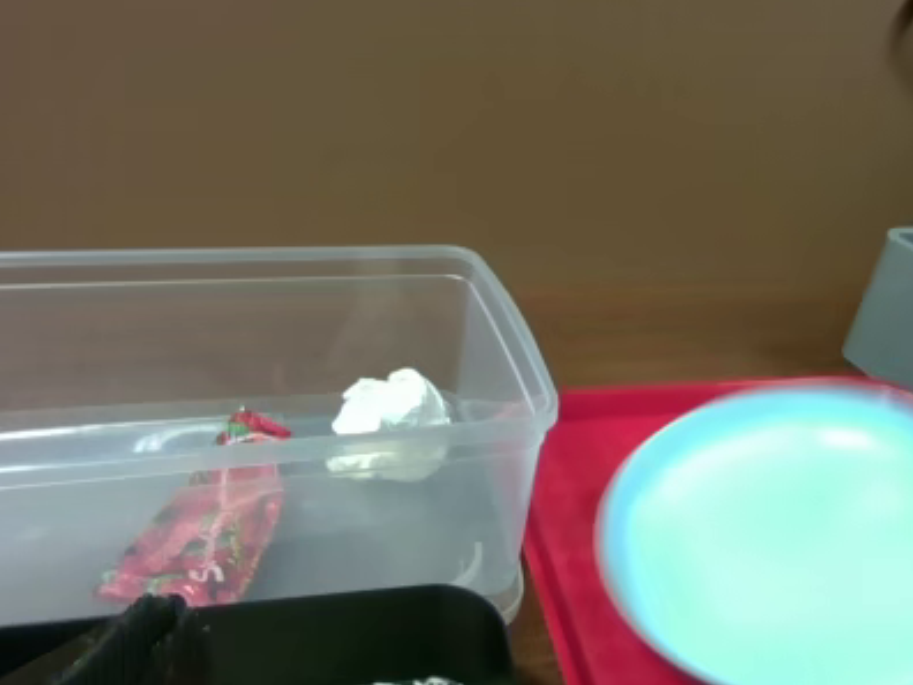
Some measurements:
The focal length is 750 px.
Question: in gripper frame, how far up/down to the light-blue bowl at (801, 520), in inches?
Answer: down by 6.8

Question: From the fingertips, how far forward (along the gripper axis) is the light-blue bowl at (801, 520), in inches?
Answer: 9.7

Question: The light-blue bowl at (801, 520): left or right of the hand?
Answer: right

